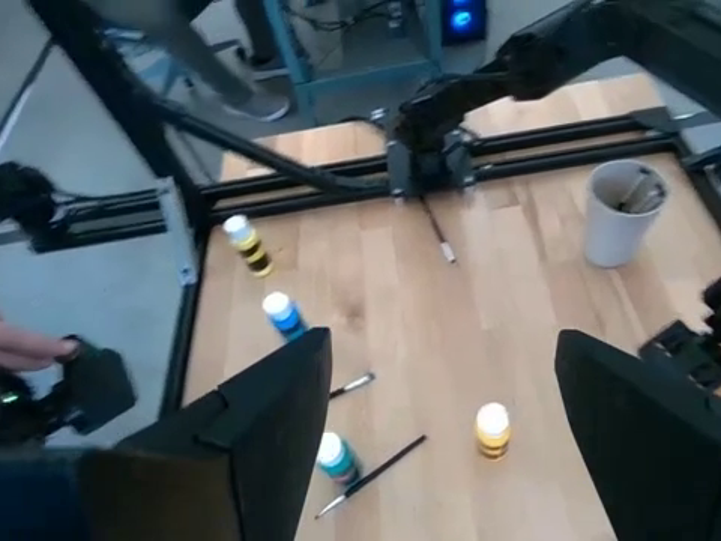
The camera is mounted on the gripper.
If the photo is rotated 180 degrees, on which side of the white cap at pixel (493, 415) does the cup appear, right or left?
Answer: left
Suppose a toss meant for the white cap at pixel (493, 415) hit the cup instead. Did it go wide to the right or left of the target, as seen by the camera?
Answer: right
